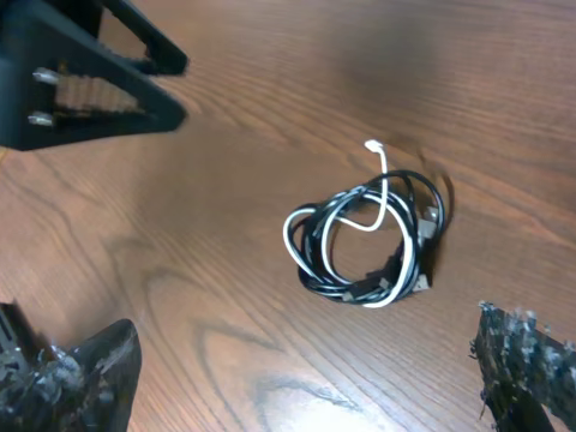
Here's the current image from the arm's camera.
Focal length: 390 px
Any idea how far the point at (239, 366) is from the point at (444, 251) (meters)? Round it.
0.21 metres.

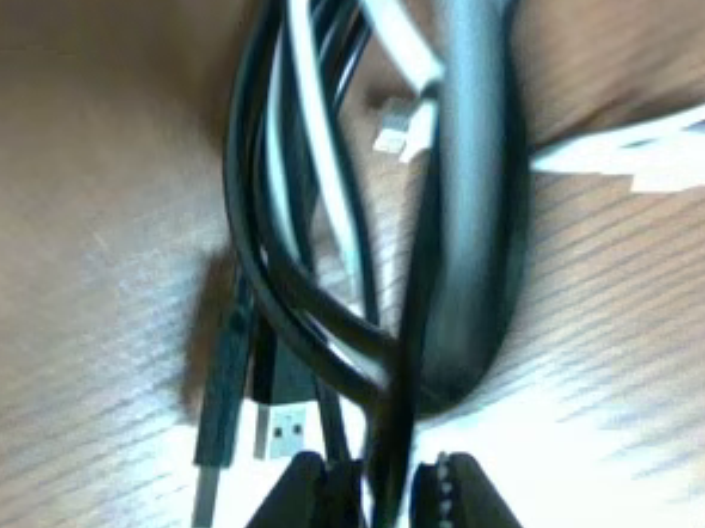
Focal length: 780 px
Any idea how far the point at (684, 330) is from the point at (378, 166) (meters)? Round it.
0.09 metres.

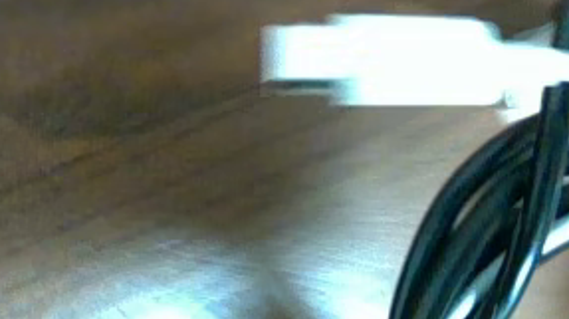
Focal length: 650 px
Any idea how far the point at (359, 179) is from the point at (240, 179) (meters)? Round it.
0.02 metres.

